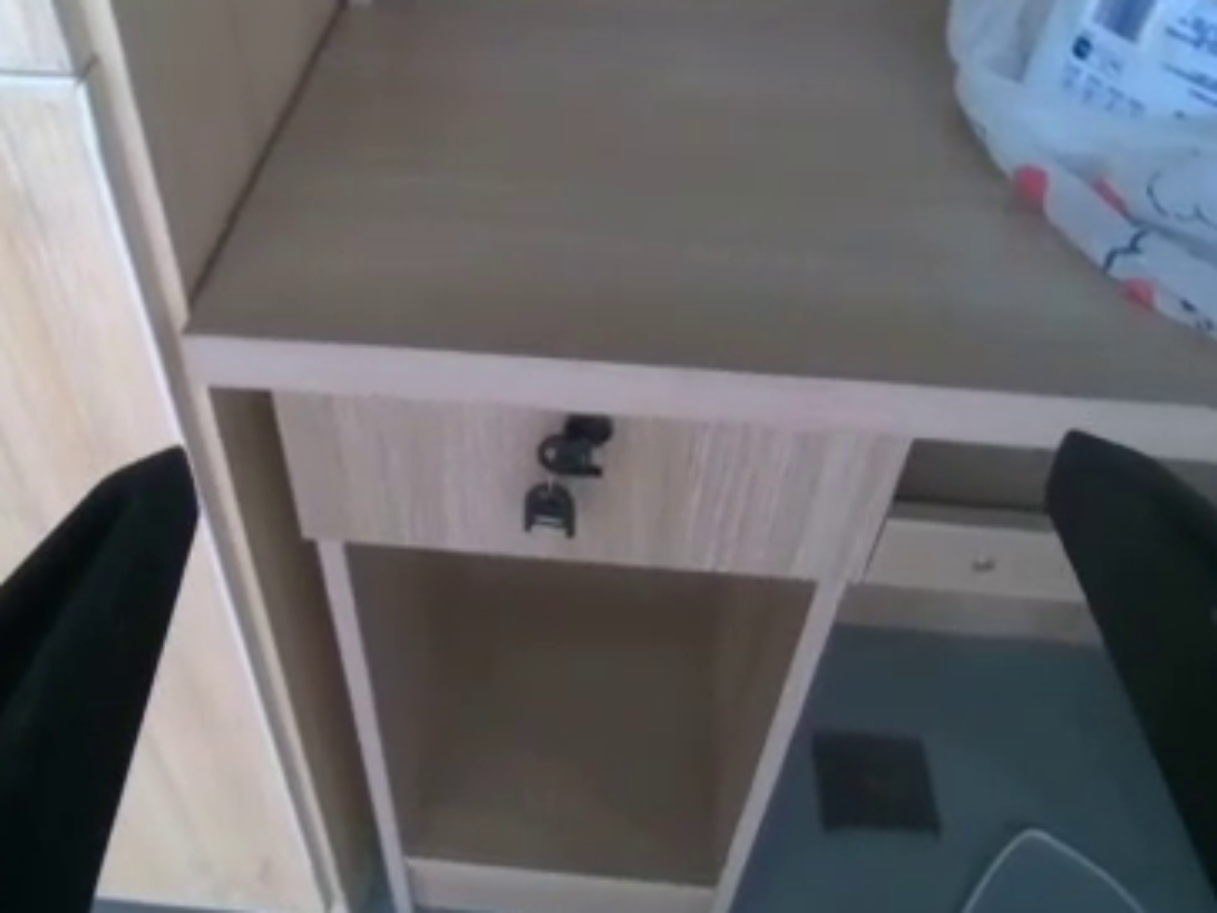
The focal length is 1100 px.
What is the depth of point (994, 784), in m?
1.028
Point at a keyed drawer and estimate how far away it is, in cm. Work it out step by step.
Pixel: (710, 499)
Edges: (290, 465), (861, 508)
Apparent span = √((861 − 290)² + (508 − 465)²) = 573 px
Actual span ≈ 26.5 cm
Depth = focal length × actual span / apparent span = 1100 × 26.5 / 573 = 50.9 cm
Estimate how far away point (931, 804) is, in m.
1.016
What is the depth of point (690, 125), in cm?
55.5
